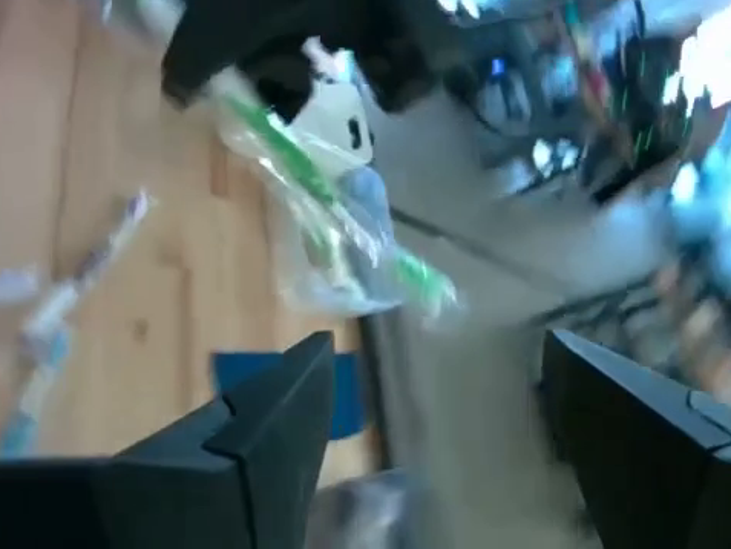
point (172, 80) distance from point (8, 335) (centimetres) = 28.7
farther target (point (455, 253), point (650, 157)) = point (650, 157)
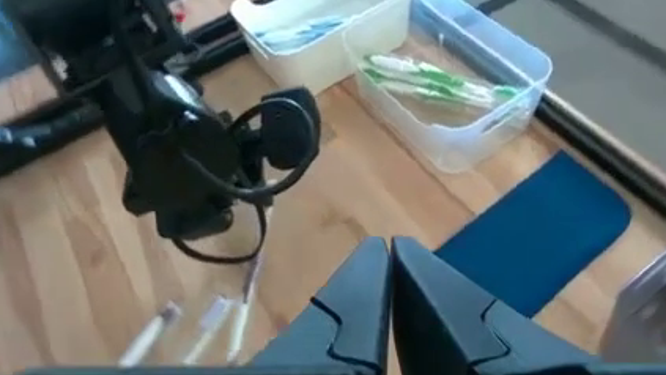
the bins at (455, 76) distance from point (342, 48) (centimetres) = 13.5
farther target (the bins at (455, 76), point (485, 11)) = point (485, 11)
